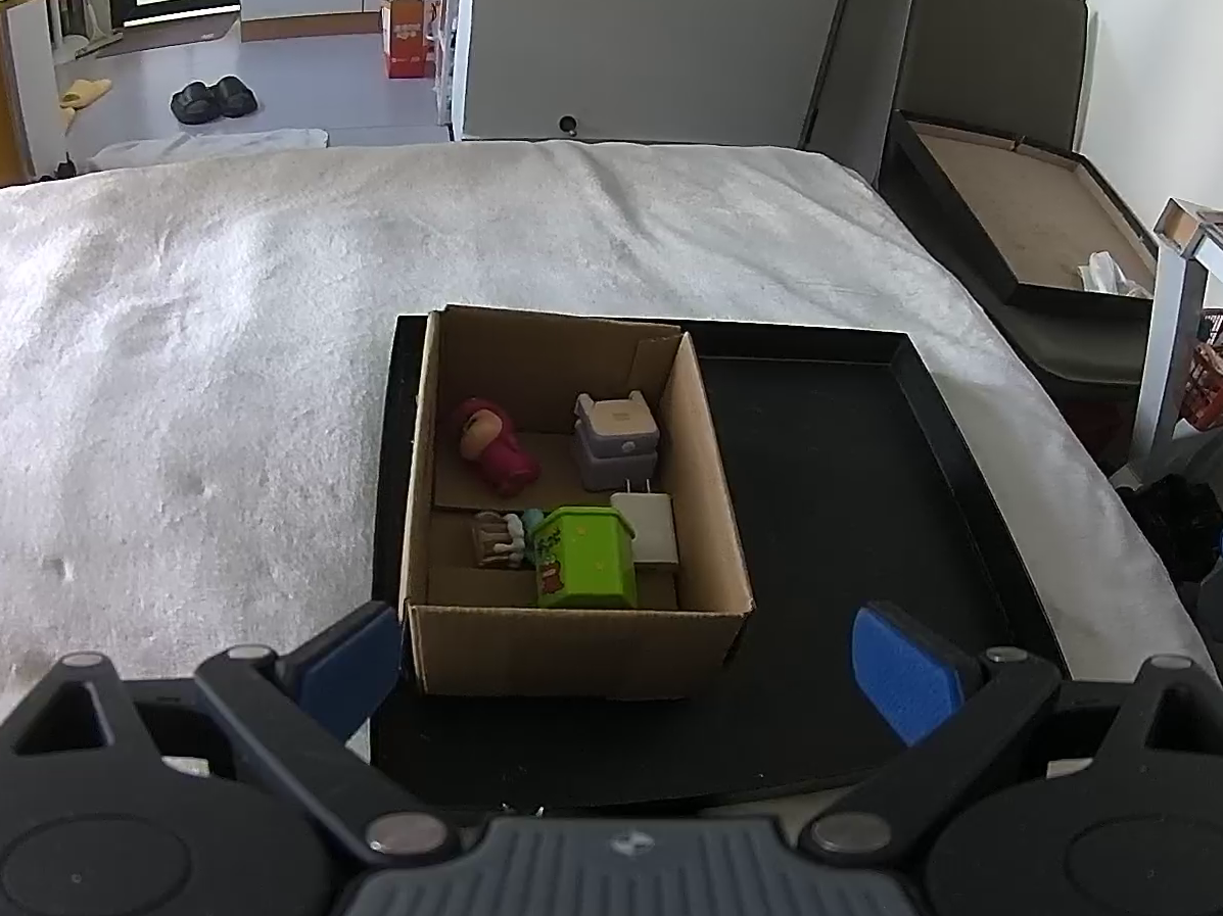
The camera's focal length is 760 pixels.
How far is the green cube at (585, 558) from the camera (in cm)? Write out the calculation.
Real size ≈ 4.9 cm
Edges: (536, 558), (631, 558)
Size in the image = 631 − 536 = 95 px
Distance from the camera = focal length × real size / size in the image = 760 × 4.9 / 95 = 39.2 cm
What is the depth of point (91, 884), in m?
0.043
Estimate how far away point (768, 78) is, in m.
1.838
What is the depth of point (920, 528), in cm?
50.7
